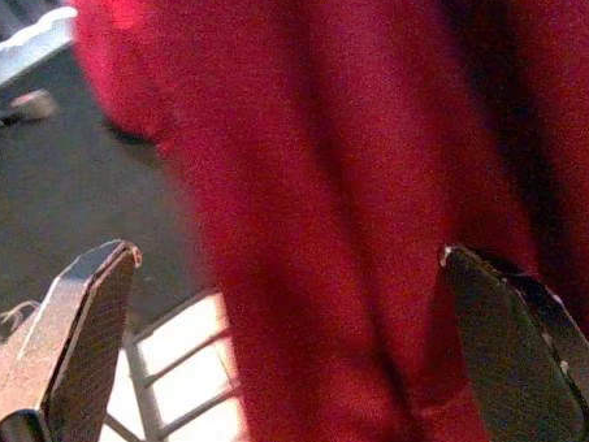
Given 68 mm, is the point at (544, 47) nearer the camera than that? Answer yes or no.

No.

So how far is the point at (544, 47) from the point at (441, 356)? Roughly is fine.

Approximately 6 cm.

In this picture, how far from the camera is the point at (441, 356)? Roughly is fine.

Approximately 11 cm.

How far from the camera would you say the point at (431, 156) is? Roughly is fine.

Approximately 10 cm.

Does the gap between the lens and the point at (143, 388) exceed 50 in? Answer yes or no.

No.

